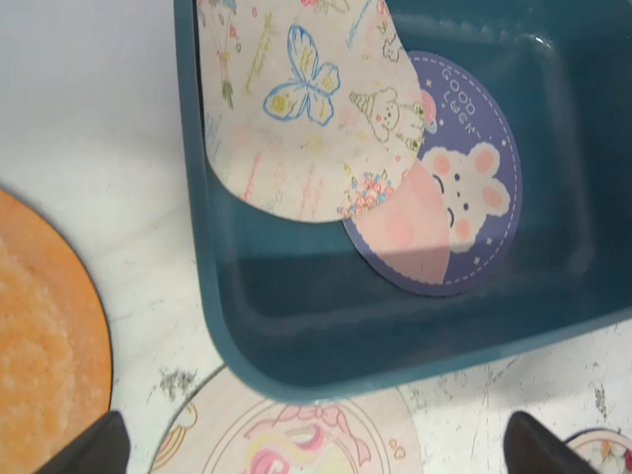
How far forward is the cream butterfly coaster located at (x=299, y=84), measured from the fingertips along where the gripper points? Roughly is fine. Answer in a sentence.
For the fingertips to be even with the cream butterfly coaster located at (x=299, y=84), the arm must advance 0.19 m.
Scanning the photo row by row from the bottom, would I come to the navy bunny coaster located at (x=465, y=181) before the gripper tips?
No.
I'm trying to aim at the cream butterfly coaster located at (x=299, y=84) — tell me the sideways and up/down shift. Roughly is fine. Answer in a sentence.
For the TCP to aim directly at the cream butterfly coaster located at (x=299, y=84), the required in-plane correction is 0.02 m left and 0.05 m up.
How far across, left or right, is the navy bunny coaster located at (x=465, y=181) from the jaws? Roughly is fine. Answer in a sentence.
The TCP must translate sideways to align with the navy bunny coaster located at (x=465, y=181), by 0.11 m right.
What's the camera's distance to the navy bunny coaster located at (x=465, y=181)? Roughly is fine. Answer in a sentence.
The picture puts the navy bunny coaster located at (x=465, y=181) at a depth of 0.29 m.
